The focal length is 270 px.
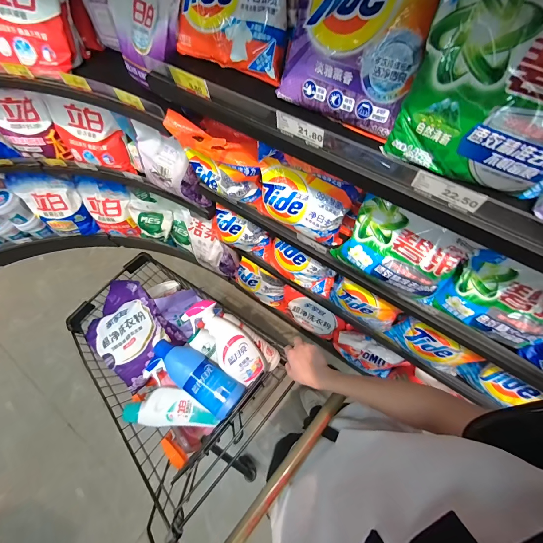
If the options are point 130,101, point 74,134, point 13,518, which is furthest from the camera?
point 13,518

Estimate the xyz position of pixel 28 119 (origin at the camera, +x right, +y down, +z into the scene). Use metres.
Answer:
(-0.943, -0.590, 1.061)

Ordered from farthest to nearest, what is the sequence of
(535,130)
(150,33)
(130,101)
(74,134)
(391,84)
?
(74,134) > (130,101) > (150,33) > (391,84) > (535,130)

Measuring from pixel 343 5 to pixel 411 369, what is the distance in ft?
3.43

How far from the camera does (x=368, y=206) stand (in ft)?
1.82

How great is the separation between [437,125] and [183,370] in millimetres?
702

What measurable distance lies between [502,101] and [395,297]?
441 mm

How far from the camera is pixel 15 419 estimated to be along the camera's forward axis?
144.2cm

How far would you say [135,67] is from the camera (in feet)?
2.23

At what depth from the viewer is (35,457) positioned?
137.3 cm

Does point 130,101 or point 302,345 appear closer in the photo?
point 302,345

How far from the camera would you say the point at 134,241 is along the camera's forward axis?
5.471 ft

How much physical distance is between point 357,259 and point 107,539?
167.9cm

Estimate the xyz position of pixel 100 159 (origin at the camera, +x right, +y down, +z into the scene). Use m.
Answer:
(-0.663, -0.437, 1.065)

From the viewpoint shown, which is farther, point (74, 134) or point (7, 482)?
point (7, 482)

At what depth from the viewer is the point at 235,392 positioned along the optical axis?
67.9 centimetres

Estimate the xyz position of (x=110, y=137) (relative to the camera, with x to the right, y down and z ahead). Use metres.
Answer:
(-0.597, -0.496, 1.014)

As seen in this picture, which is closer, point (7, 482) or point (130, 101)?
point (130, 101)

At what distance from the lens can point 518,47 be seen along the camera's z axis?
0.963ft

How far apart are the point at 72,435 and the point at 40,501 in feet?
0.96

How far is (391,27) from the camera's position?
0.36 metres

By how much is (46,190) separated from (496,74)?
72.46 inches

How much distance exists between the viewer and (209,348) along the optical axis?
712mm
